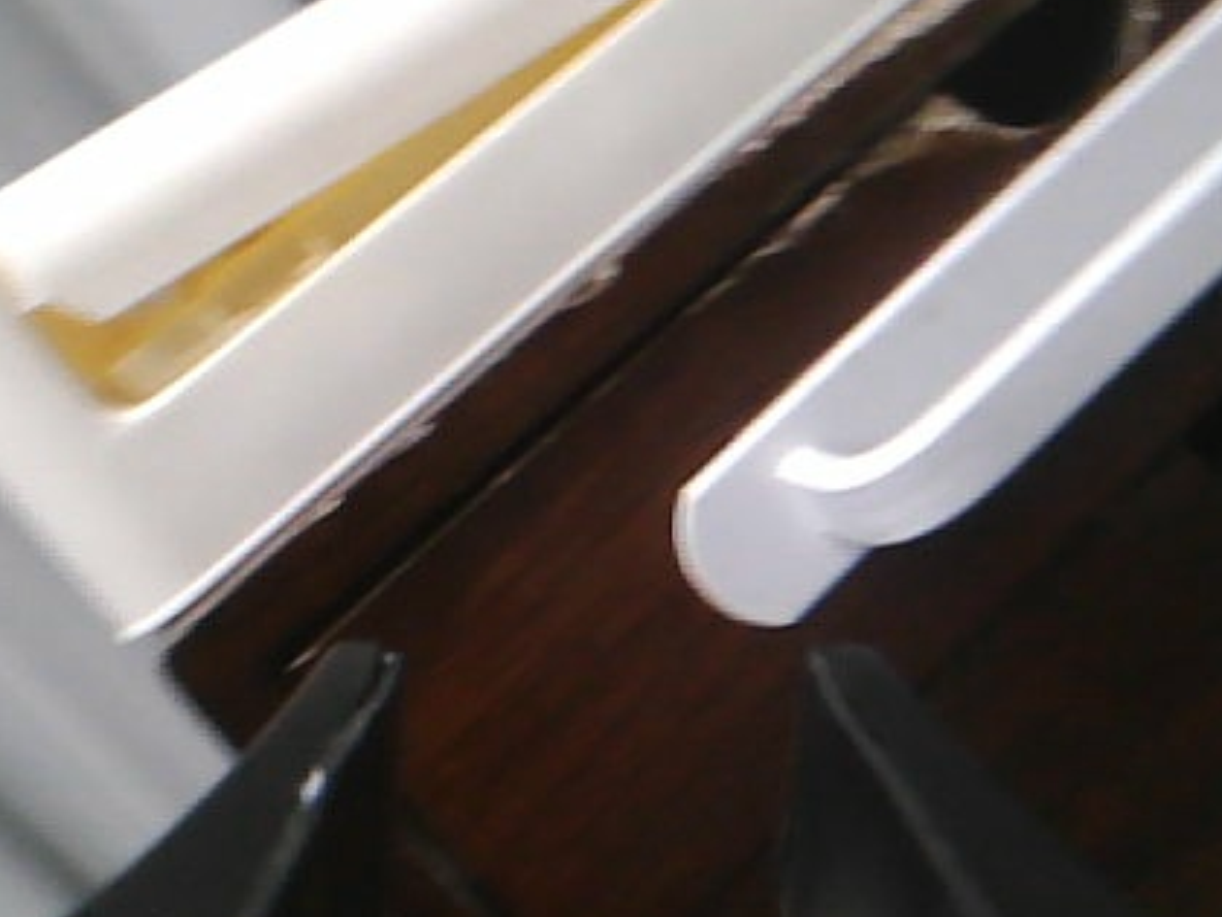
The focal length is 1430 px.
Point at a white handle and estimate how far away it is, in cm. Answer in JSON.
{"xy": [1022, 315], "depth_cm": 23.3}
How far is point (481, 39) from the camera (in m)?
0.234
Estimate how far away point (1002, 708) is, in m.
0.250
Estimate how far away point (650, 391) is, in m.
0.232
